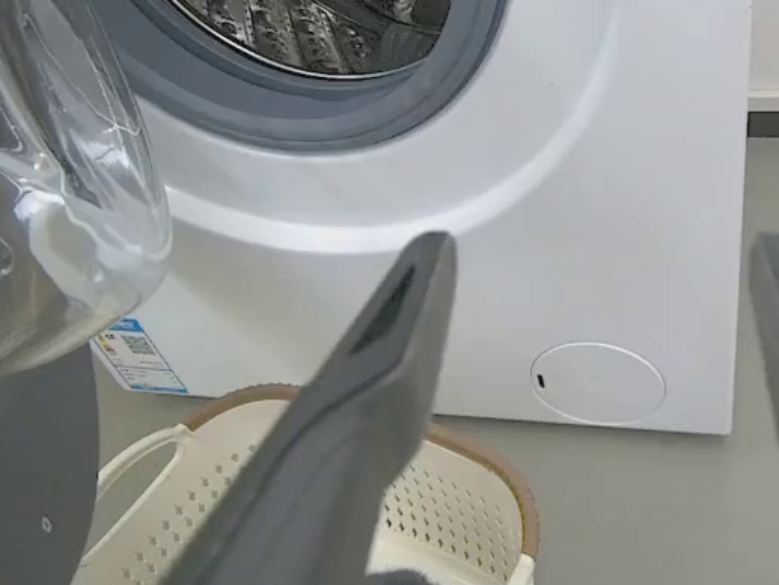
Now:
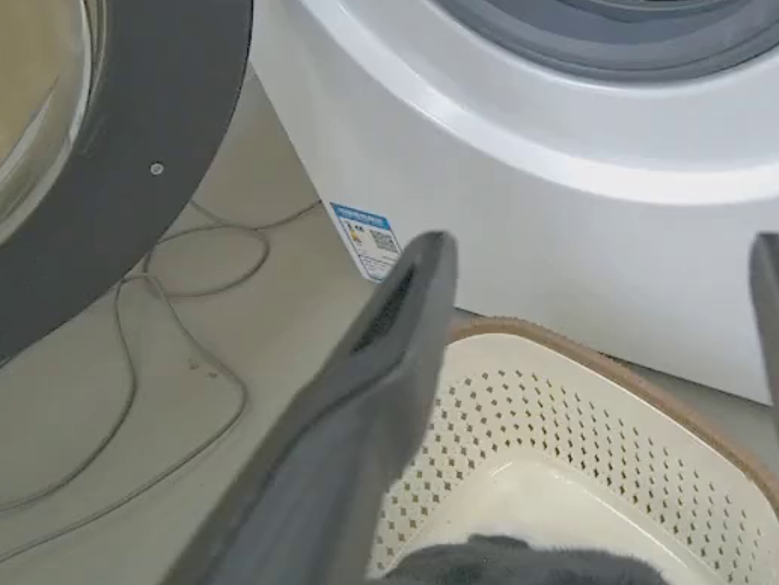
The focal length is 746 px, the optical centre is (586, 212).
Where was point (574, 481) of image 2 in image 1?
hidden
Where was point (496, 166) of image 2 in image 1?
[233, 244]
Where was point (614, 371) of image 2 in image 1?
hidden
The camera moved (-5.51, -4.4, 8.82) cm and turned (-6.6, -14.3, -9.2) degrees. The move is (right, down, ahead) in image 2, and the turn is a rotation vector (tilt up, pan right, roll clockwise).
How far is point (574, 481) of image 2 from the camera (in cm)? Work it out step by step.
Same point in image 1: hidden, so can't triangulate
Estimated depth ≈ 60.5 cm
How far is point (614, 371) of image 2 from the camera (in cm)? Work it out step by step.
Same point in image 1: hidden, so can't triangulate
Estimated depth ≈ 50.4 cm
